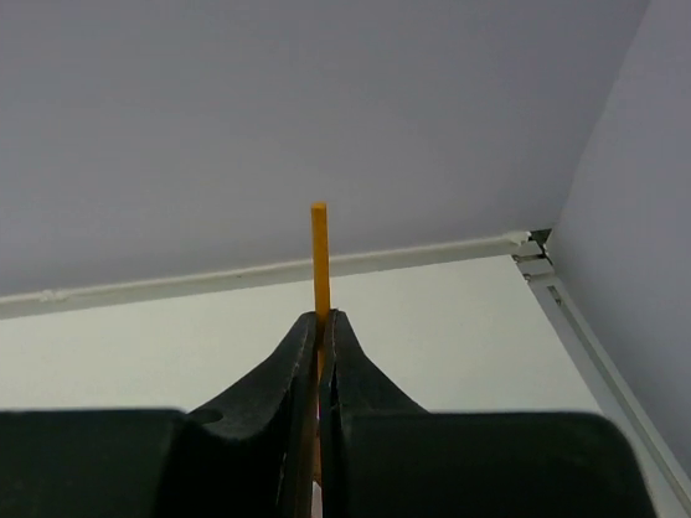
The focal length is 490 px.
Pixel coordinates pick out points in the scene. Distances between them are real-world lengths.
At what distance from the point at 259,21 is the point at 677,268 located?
39.0 cm

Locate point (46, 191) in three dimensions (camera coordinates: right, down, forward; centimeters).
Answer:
(-27.3, -6.2, 44.2)

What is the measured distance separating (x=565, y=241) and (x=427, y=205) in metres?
0.169

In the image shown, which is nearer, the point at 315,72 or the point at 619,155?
the point at 315,72

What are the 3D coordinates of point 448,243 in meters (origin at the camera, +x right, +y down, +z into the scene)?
(0.118, -0.018, 0.566)

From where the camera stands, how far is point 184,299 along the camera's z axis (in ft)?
1.637

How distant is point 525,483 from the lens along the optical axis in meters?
0.031

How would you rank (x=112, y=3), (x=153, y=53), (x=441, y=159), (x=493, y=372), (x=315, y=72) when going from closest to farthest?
(x=112, y=3), (x=153, y=53), (x=315, y=72), (x=493, y=372), (x=441, y=159)

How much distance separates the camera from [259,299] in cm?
49.9

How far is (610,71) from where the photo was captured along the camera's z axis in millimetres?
443

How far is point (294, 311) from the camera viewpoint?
48.9 centimetres

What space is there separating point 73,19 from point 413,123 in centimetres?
28.3

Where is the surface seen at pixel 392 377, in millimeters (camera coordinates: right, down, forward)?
(42, 105, 435)

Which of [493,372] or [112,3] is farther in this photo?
[493,372]

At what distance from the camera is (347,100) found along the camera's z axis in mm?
427

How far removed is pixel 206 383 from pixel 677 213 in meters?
0.420

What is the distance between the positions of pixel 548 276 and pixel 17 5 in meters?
0.538

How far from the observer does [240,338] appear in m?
0.464

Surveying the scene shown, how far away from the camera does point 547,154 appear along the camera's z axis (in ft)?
1.651

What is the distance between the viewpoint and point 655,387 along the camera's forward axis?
0.438 meters

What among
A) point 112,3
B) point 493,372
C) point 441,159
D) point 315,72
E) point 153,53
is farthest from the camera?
point 441,159

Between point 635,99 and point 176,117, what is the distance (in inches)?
15.64
